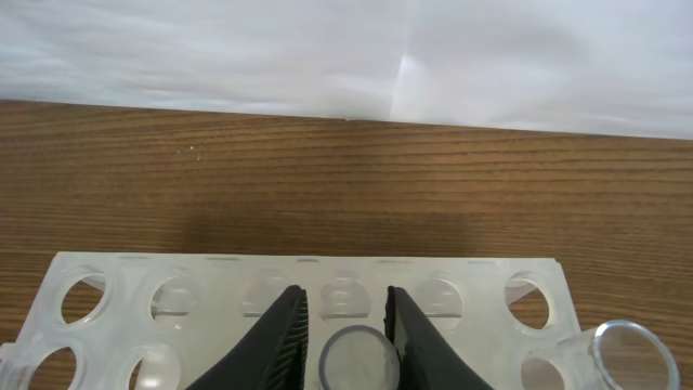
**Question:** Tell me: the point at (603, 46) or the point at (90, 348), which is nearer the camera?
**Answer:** point at (90, 348)

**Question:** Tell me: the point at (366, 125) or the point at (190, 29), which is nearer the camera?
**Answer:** point at (190, 29)

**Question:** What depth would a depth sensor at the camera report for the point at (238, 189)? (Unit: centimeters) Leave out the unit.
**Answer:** 24.6

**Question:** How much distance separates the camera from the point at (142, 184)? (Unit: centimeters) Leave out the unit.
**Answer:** 24.9

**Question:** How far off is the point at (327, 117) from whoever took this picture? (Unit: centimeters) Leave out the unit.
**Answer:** 28.0

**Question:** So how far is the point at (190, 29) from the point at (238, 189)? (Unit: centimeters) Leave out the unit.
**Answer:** 10.6

